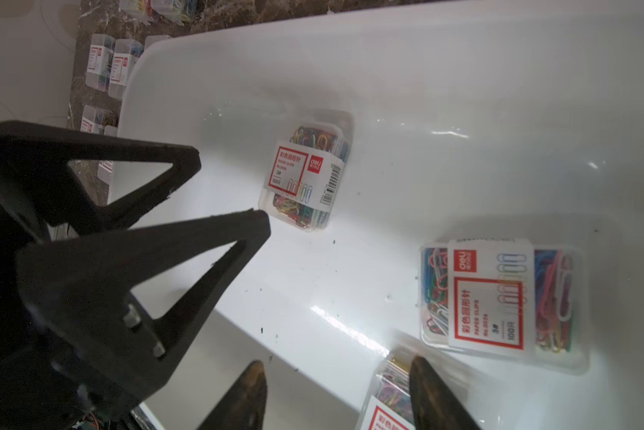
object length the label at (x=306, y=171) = 0.05 m
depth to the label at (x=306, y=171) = 0.17 m
